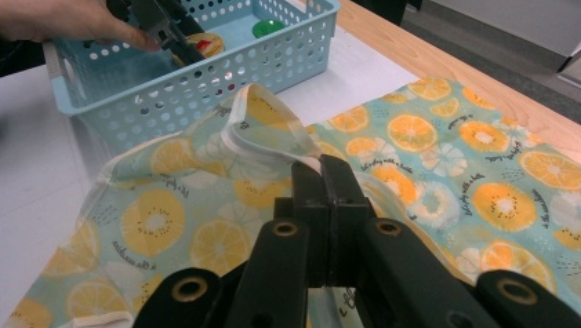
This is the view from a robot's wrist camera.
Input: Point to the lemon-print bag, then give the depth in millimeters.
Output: (413, 157), 293 mm
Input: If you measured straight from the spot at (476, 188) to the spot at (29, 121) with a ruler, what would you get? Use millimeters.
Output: 498
